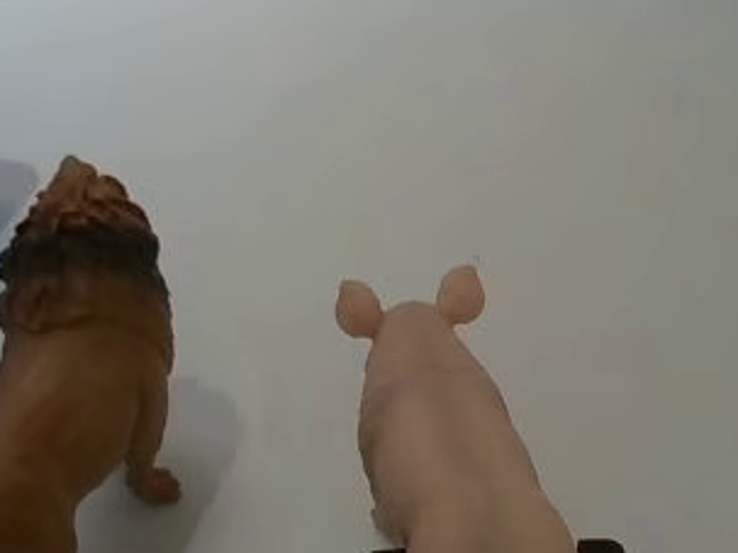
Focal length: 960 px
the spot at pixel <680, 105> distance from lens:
34.6 centimeters
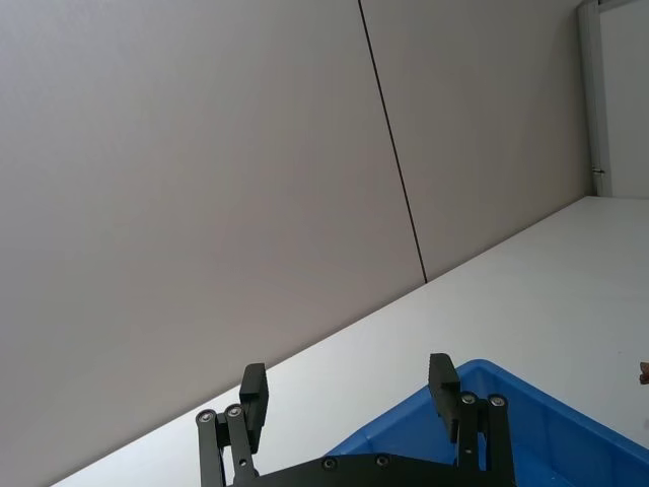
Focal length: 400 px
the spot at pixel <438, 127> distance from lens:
62.0 centimeters
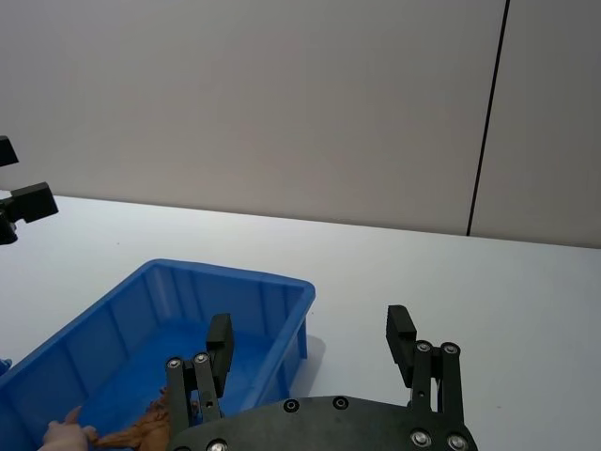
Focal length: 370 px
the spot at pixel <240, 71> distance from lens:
53.1 centimeters
